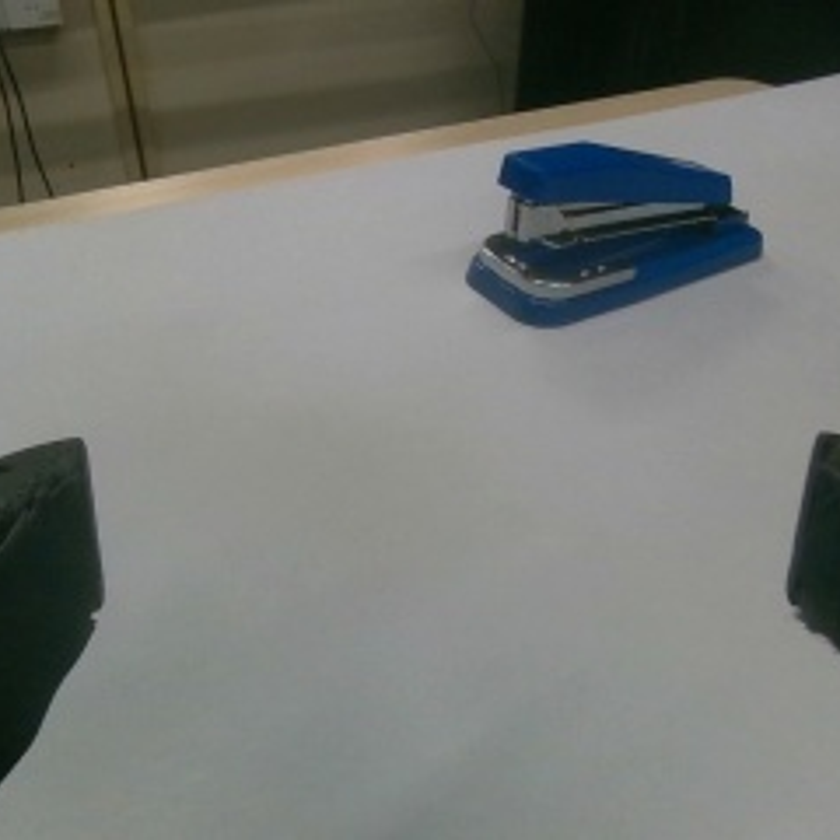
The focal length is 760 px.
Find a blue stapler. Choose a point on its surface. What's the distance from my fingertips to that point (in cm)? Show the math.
Where the fingertips would meet: pixel (433, 471), depth ≈ 11.4 cm
Blue stapler: pixel (628, 225), depth ≈ 31.2 cm
Forward = object depth − fingertip depth = 31.2 − 11.4 = 19.8 cm
Right of the fingertips ≈ 9.7 cm
Down from the fingertips ≈ -8.8 cm
Distance = √(forward² + right² + down²) = √(19.8² + 9.7² + (-8.8)²) = 23.7 cm
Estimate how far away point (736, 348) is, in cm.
28.5
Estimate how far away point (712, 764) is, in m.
0.158
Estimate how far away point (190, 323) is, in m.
0.304
